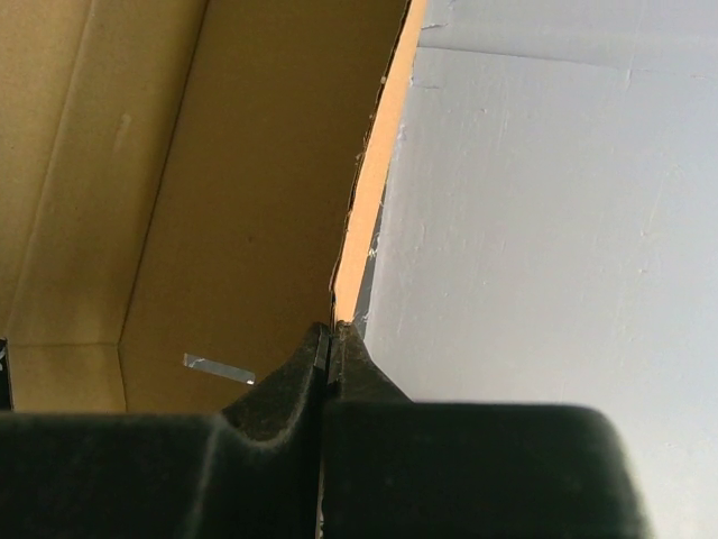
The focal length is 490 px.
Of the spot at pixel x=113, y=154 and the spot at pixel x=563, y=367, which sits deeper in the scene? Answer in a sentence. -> Seen from the camera, of the spot at pixel x=113, y=154 and the spot at pixel x=563, y=367 the further one is the spot at pixel x=563, y=367.
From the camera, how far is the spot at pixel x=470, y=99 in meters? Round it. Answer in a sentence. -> In this image, the depth of the spot at pixel x=470, y=99 is roughly 0.55 metres.
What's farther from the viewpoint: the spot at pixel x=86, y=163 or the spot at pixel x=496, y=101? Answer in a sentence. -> For the spot at pixel x=86, y=163 versus the spot at pixel x=496, y=101, the deeper object is the spot at pixel x=496, y=101.
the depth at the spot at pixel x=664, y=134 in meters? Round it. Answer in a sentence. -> The distance between the camera and the spot at pixel x=664, y=134 comes out to 0.51 metres.
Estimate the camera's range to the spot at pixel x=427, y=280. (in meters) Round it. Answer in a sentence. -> The spot at pixel x=427, y=280 sits 0.59 metres from the camera.
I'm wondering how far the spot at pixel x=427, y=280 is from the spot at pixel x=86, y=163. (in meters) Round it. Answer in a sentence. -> The real-world distance between the spot at pixel x=86, y=163 and the spot at pixel x=427, y=280 is approximately 0.46 metres.
